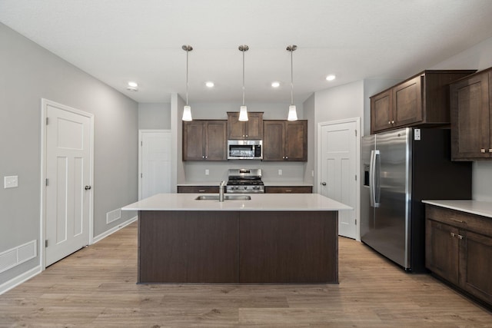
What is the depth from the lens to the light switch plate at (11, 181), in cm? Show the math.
Edge pixels: (3, 181), (18, 181)
Real size across the view: about 14.6 cm
Size in pixels = 18 - 3 = 15 px
Focal length: about 240 px
Distance = focal length * real size / size in pixels = 240 * 14.6 / 15 = 233.6 cm
